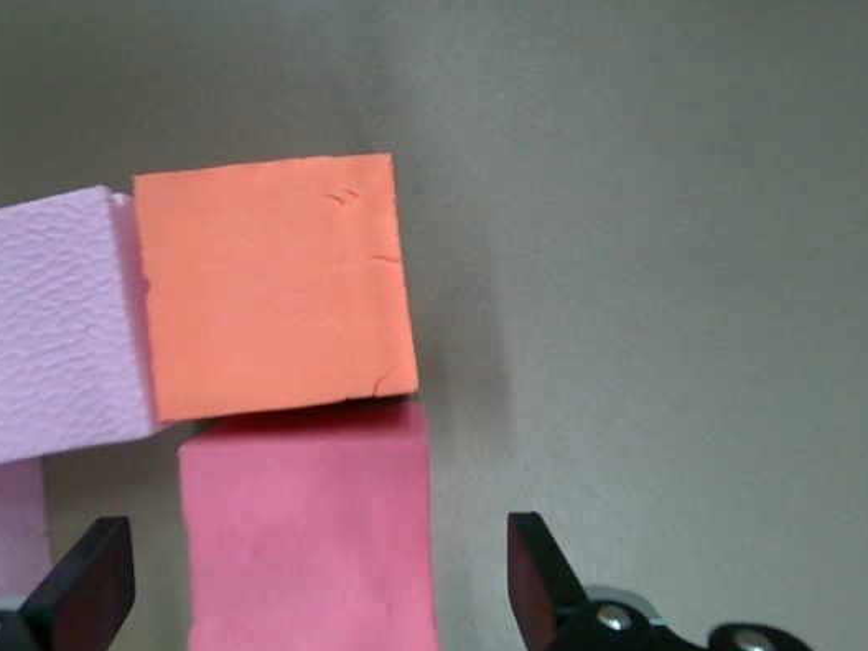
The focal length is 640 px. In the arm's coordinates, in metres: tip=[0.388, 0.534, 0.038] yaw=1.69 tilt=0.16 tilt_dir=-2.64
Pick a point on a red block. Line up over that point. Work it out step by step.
Red block: pixel (310, 551)
Spot straight below the gripper: (320, 521)
Offset right in the picture ≈ 0.000 m
Offset up in the picture ≈ 0.001 m
Picture right, in the arm's axes = (cos(yaw), sin(yaw)) = (cos(1.69), sin(1.69)) = (-0.119, 0.993)
Picture up, in the arm's axes = (-sin(yaw), cos(yaw)) = (-0.993, -0.119)
Move = offset right × picture right + offset up × picture up = 0.000 × (-0.119, 0.993) + 0.001 × (-0.993, -0.119) = (-0.001, 0.000) m
Goal = tip + move = (0.388, 0.534) + (-0.001, 0.000) = (0.387, 0.534) m
Length of the move = √((-0.001)² + 0.000²) = 0.001 m
Lined up before the move (within 0.02 m)? 0.001 < 0.02, so yes
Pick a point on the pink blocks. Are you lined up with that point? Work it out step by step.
Pink blocks: pixel (14, 337)
Spot straight below the gripper: (320, 521)
Offset right in the picture ≈ -0.070 m
Offset up in the picture ≈ 0.050 m
Picture right, in the arm's axes = (cos(yaw), sin(yaw)) = (cos(1.69), sin(1.69)) = (-0.119, 0.993)
Picture up, in the arm's axes = (-sin(yaw), cos(yaw)) = (-0.993, -0.119)
Move = offset right × picture right + offset up × picture up = -0.070 × (-0.119, 0.993) + 0.050 × (-0.993, -0.119) = (-0.041, -0.075) m
Goal = tip + move = (0.388, 0.534) + (-0.041, -0.075) = (0.347, 0.459) m
Length of the move = √((-0.041)² + (-0.075)²) = 0.085 m
Lined up (within 0.02 m)? 0.085 ≥ 0.02, so no
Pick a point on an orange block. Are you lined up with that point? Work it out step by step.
Orange block: pixel (274, 287)
Spot straight below the gripper: (320, 521)
Offset right in the picture ≈ -0.008 m
Offset up in the picture ≈ 0.060 m
Picture right, in the arm's axes = (cos(yaw), sin(yaw)) = (cos(1.69), sin(1.69)) = (-0.119, 0.993)
Picture up, in the arm's axes = (-sin(yaw), cos(yaw)) = (-0.993, -0.119)
Move = offset right × picture right + offset up × picture up = -0.008 × (-0.119, 0.993) + 0.060 × (-0.993, -0.119) = (-0.059, -0.015) m
Goal = tip + move = (0.388, 0.534) + (-0.059, -0.015) = (0.329, 0.519) m
Length of the move = √((-0.059)² + (-0.015)²) = 0.061 m
Lined up (within 0.02 m)? 0.061 ≥ 0.02, so no
